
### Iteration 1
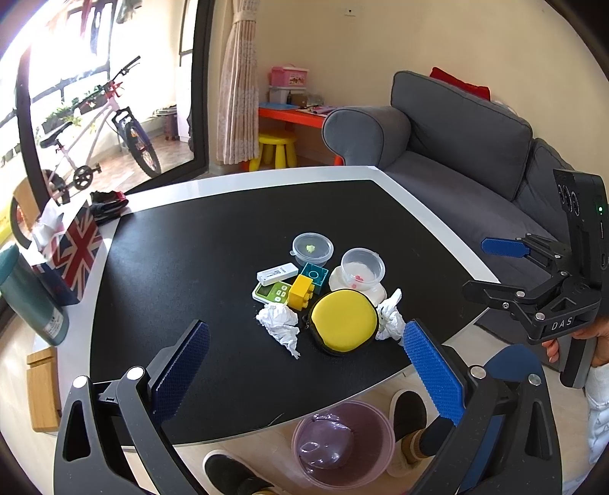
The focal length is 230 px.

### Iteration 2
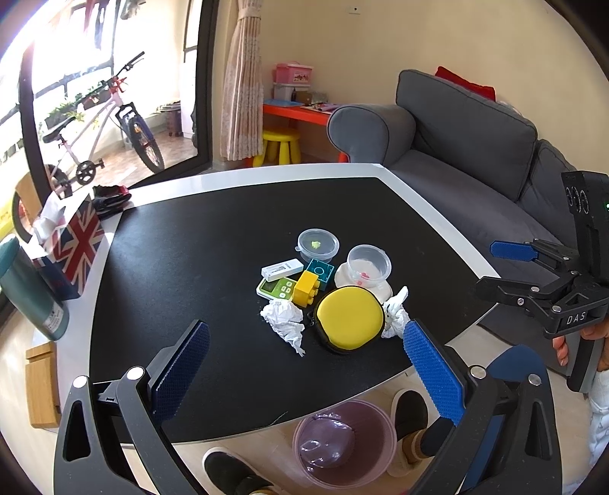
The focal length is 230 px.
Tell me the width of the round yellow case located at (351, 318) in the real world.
0.077 meters

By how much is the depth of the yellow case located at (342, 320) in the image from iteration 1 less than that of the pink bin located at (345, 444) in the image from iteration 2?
0.228 meters

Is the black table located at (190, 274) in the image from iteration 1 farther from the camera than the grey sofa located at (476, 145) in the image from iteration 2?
Nope

